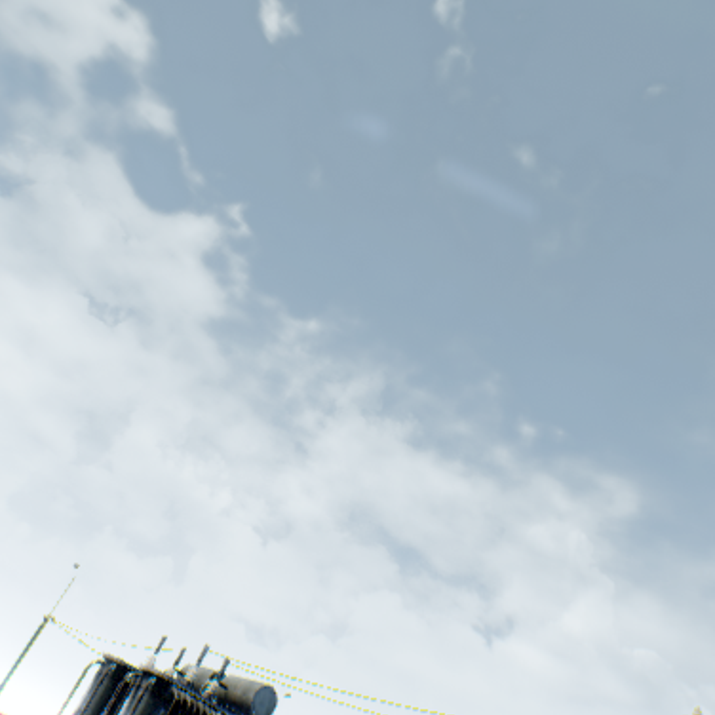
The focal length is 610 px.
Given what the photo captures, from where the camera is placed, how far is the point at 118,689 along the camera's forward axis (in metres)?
15.5

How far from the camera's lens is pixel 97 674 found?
1745cm

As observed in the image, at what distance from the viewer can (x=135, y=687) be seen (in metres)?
15.8

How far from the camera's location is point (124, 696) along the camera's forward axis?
16.8m

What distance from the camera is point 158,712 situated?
609 inches
